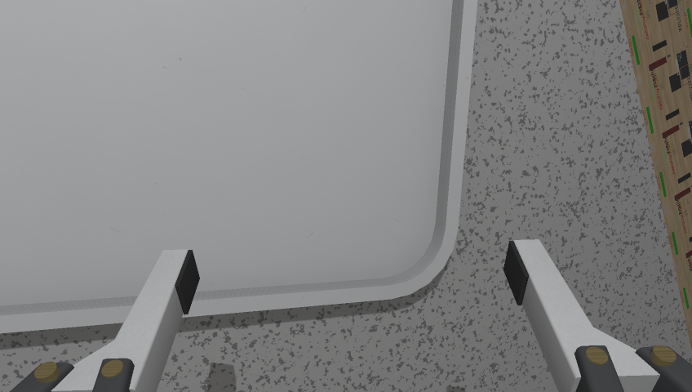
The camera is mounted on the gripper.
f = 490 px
What depth does the camera see the tray at pixel (228, 151) at?
About 227 millimeters

Is pixel (476, 329) more remote from the camera than pixel (675, 86)?
No

Based on this photo, what's the distance between the tray at pixel (228, 151) and pixel (398, 330)?
About 137 millimeters

Could you estimate how far pixel (398, 330) is from the camera?
About 277 millimeters

